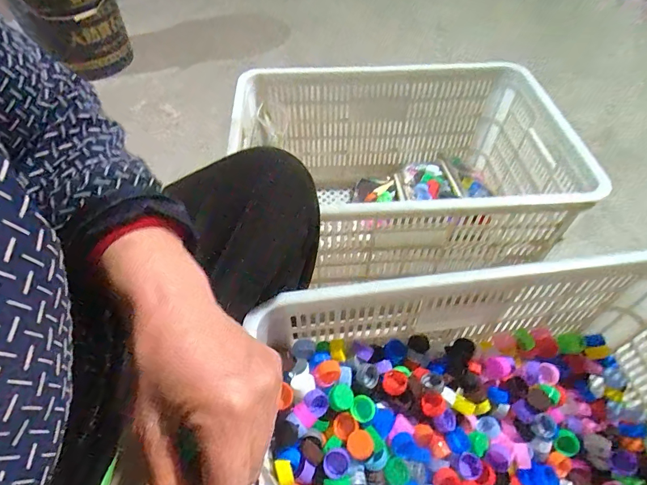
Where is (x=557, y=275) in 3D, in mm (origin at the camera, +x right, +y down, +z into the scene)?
(307, 43, 514)

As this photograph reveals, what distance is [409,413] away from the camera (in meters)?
0.569

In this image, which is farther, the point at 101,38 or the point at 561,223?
the point at 101,38

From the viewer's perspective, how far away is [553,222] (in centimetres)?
64.6

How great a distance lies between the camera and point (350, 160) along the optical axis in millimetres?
995

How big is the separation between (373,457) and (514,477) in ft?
0.692

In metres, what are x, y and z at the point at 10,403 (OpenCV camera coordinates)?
(-0.110, 0.056, 0.137)

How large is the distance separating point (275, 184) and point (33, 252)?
33.0 centimetres

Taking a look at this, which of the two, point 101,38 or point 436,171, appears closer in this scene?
point 436,171

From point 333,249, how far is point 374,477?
34.1cm

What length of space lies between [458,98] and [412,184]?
8.44 inches

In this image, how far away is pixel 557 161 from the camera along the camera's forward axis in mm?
706

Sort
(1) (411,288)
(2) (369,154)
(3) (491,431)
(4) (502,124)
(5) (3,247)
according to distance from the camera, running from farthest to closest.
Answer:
1. (2) (369,154)
2. (4) (502,124)
3. (3) (491,431)
4. (1) (411,288)
5. (5) (3,247)

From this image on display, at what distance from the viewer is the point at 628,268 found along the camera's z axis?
0.516m

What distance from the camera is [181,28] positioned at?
4.509 feet

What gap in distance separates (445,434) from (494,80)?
71.1 centimetres

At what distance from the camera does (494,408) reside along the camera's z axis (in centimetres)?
57.8

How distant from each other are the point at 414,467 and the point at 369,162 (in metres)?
0.703

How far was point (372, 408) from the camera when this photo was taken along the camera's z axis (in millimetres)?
529

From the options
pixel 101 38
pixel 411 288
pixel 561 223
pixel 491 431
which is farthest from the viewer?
pixel 101 38

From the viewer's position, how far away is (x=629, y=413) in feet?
2.003

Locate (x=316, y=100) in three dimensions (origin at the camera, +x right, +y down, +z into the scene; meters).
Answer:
(-0.016, -0.310, 0.853)

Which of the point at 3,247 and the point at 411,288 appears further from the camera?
the point at 411,288
